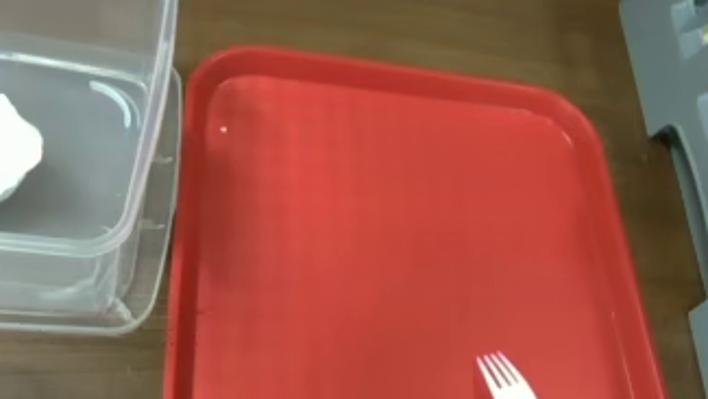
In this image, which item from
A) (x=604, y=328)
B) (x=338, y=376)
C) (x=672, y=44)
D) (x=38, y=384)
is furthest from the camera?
(x=672, y=44)

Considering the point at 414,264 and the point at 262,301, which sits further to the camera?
the point at 414,264

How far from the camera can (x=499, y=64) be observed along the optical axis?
56.4 cm

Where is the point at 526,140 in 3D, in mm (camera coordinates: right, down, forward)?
(128, -43, 523)

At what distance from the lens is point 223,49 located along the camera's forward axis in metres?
0.498

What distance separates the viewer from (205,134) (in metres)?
0.455

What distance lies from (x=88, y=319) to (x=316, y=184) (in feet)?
0.529

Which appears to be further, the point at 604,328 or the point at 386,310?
the point at 604,328

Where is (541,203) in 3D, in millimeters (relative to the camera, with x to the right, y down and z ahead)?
(132, 3, 496)

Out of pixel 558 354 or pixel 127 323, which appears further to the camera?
pixel 558 354

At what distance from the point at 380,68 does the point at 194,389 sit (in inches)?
10.09

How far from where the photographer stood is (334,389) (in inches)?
15.22

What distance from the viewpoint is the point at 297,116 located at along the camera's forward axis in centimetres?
47.9

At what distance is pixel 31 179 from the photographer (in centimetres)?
40.7

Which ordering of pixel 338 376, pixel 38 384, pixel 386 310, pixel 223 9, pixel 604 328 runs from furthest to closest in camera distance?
pixel 223 9, pixel 604 328, pixel 386 310, pixel 338 376, pixel 38 384

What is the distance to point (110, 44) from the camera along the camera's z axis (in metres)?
0.450

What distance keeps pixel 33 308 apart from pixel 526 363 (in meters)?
0.282

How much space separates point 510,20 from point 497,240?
0.222 meters

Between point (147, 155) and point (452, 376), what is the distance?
21.2 cm

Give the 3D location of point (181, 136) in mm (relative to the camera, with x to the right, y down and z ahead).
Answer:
(-106, -38, 438)

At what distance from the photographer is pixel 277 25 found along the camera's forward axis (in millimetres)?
525

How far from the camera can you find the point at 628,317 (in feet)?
1.492

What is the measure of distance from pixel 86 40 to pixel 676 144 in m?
0.436
